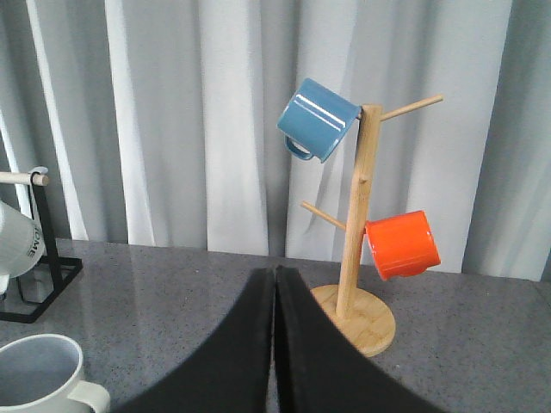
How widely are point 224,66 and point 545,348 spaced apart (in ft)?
1.81

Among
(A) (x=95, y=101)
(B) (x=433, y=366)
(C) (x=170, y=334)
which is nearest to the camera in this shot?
(B) (x=433, y=366)

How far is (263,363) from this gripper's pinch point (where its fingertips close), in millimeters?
45

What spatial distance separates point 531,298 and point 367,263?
0.779ft

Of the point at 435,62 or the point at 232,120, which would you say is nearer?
the point at 435,62

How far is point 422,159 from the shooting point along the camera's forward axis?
23.79 inches

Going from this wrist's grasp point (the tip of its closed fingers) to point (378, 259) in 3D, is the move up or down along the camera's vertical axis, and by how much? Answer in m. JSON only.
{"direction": "down", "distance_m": 0.041}

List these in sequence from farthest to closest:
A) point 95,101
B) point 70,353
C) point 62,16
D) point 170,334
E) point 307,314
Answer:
point 95,101 → point 62,16 → point 170,334 → point 70,353 → point 307,314

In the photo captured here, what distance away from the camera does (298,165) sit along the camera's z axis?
0.64 meters

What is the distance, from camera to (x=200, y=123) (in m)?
0.66

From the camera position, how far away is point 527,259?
2.152 feet

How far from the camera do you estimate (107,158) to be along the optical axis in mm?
698

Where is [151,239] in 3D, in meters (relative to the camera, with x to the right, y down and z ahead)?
(-0.204, 0.073, 0.719)

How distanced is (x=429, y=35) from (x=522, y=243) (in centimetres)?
33.9

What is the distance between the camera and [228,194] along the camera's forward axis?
0.68 meters

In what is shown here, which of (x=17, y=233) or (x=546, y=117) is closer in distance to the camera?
(x=17, y=233)

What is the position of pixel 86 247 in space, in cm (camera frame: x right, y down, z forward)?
(-31.0, 8.5, 71.1)

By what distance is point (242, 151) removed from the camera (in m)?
0.63

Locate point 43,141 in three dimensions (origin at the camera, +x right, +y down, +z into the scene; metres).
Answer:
(-0.367, -0.088, 0.686)

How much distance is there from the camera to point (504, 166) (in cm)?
60.5

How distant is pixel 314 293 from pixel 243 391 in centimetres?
55.3

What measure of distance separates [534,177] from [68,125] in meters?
0.67

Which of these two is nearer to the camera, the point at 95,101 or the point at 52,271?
the point at 52,271

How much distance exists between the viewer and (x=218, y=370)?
0.07 m

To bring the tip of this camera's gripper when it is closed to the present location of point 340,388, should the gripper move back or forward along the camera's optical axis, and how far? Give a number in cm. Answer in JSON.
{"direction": "back", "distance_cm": 5.7}

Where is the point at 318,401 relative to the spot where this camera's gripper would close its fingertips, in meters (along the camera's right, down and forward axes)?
(0.003, -0.005, -0.060)

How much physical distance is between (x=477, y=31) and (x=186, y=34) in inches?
14.96
